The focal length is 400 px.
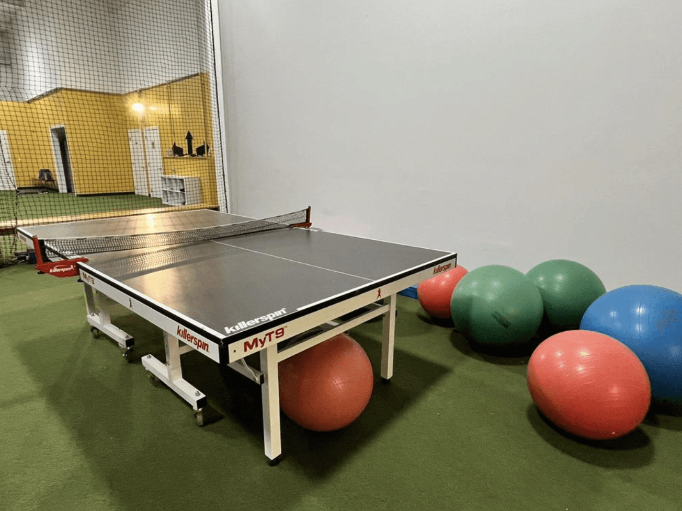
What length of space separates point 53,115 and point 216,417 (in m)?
11.9

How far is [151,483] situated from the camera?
171cm

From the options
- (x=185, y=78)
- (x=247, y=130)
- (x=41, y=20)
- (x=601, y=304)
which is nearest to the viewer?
(x=601, y=304)

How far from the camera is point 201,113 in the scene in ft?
21.1

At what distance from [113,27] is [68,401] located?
1065cm

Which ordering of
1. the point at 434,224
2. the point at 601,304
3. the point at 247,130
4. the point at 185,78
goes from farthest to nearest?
the point at 185,78 > the point at 247,130 > the point at 434,224 > the point at 601,304

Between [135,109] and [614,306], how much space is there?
1098 centimetres

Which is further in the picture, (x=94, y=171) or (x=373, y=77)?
(x=94, y=171)

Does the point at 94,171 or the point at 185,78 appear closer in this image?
the point at 185,78

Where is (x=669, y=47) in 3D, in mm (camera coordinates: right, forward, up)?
(2157, 2613, 1368)

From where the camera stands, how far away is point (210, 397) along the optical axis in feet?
7.68

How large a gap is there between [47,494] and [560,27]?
4.14m

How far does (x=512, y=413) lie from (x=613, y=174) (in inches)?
76.5

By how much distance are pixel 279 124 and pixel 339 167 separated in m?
1.17

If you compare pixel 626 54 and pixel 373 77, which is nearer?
pixel 626 54

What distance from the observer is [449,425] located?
212cm

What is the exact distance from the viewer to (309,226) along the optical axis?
3.48 metres

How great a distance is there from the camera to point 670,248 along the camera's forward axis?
278 cm

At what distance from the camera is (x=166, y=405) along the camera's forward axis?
2.25 meters

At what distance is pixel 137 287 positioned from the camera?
1728 millimetres

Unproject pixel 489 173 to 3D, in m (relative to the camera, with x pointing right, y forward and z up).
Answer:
(1.30, 3.50, 0.72)

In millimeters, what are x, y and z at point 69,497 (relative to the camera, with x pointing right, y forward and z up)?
(-1106, 1624, -988)

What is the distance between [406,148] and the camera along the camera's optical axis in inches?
156
